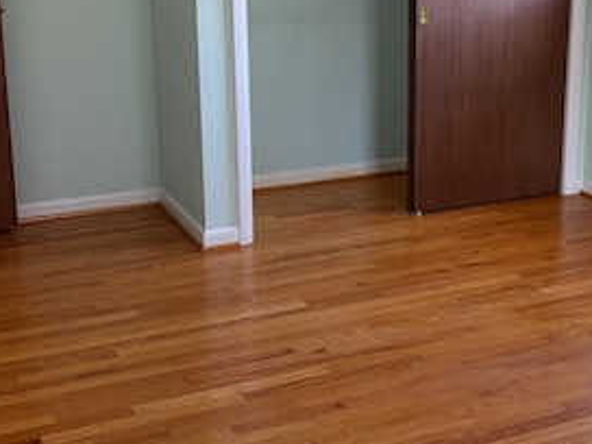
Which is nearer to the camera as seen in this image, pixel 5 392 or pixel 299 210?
pixel 5 392

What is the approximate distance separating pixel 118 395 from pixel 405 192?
2.18 meters

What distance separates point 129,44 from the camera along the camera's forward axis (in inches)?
175

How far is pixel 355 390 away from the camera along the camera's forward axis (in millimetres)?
2926

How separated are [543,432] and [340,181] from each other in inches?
99.9

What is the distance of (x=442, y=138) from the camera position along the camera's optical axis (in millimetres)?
4387

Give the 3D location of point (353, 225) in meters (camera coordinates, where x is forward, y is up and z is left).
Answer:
(4.37, -0.01, -0.26)

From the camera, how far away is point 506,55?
14.4 ft

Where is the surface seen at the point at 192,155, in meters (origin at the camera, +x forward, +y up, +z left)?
(4.12, 0.28, 0.42)

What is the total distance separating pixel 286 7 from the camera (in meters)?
4.75

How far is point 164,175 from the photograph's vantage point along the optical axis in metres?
4.63

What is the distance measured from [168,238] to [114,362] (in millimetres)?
1148

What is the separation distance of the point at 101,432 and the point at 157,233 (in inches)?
63.7

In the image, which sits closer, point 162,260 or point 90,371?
point 90,371

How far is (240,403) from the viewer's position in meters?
2.89

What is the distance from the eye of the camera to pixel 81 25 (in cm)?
437

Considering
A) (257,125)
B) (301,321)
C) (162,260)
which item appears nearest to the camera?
(301,321)

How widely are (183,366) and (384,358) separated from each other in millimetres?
612

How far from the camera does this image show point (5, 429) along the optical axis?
280 cm

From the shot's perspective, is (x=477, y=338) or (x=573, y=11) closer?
(x=477, y=338)

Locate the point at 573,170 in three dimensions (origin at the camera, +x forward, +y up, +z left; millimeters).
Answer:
(4677, 244, -1341)

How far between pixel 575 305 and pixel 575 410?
0.75 metres

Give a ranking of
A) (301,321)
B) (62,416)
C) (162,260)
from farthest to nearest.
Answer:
(162,260)
(301,321)
(62,416)
